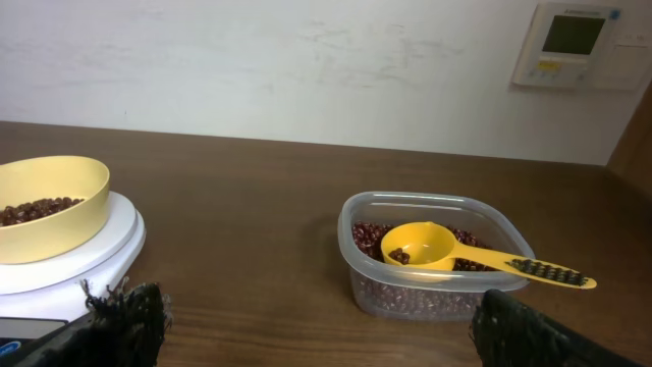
sideways move needed to align with the pale-yellow bowl at (48,177)? In metres, please. Reply in plain English.
Answer:
Measured sideways from the fingers, the position of the pale-yellow bowl at (48,177) is 0.277 m to the left.
Is the container at (399,292) left or right of the gripper, and by how much? In metres, please. Reply in plain English.
Answer:
Measured left/right from the fingertips, the container at (399,292) sits 0.060 m to the right.
Where's the yellow scoop at (426,241) relative to the claw, left or right? Reply in plain English.
Answer:
In the photo, the yellow scoop at (426,241) is found to the right of the gripper.
